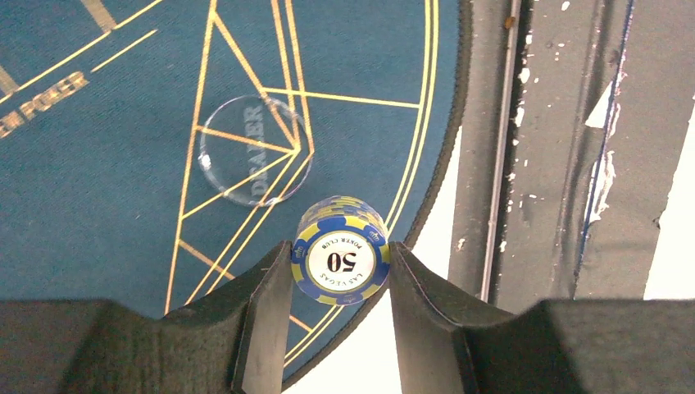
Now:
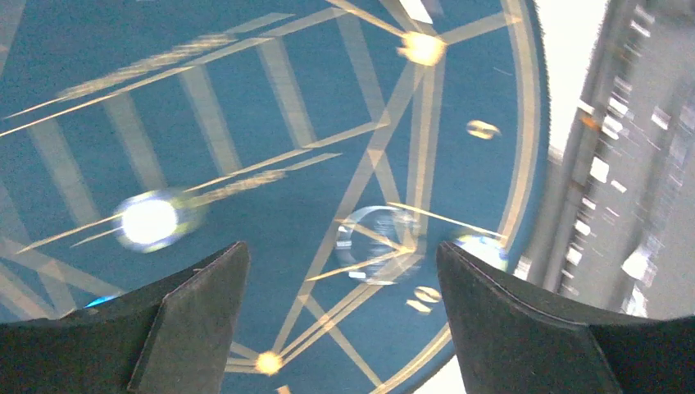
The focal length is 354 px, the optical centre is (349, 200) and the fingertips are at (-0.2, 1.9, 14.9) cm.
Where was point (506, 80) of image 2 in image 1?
out of view
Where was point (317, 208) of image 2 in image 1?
[151, 117]
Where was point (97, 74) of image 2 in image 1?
out of view
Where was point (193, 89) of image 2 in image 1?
out of view
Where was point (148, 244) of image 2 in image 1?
out of view
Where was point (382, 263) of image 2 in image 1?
[265, 175]
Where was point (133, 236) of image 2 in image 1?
out of view
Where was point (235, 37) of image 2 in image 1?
out of view
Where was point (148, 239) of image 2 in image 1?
out of view
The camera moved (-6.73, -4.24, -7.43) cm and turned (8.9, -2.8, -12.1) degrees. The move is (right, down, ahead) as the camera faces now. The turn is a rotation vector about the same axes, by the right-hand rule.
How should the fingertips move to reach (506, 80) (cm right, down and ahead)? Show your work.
Same point in image 1: out of view, so can't triangulate
Estimated depth ≈ 26.8 cm
Right of the camera ≈ 12.0 cm
Down from the camera ≈ -9.2 cm
From the fingertips = (right, down, depth) − fingertips = (12.0, -9.2, 26.8) − (-0.2, 1.9, 14.9) = (12.2, -11.1, 11.9) cm
If I closed now, would that point be between the fingertips? no
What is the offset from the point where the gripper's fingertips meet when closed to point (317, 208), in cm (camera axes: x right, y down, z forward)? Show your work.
Same point in image 1: (151, 117)
Lens distortion: small
With the camera's turn undone = (151, 117) rotated by (-8.9, 2.8, 12.1) degrees = (194, 139)
Shift in x = 194 − 317 = -123 px
Pixels from centre = 194 − 349 = -155 px
Depth = (focal length × move right − pixels from centre × move ahead) ÷ shift = (354 × (-6.73) − (-155) × (-7.43)) ÷ (-123) = (-2382.42 − 1151.65) ÷ (-123) = -3534.07 ÷ (-123) = 28.7 cm
Right of the camera = (x − centre x) × depth ÷ focal length = (317 − 349) × 28.7 ÷ 354 = -2.6 cm
Down from the camera = (y − centre y) × depth ÷ focal length = (208 − 200) × 28.7 ÷ 354 = 0.6 cm
From the fingertips = (right, down, depth) − fingertips = (-2.6, 0.6, 28.7) − (-0.2, 1.9, 14.9) = (-2.4, -1.3, 13.8) cm
If I closed now, would that point be between the fingertips? no
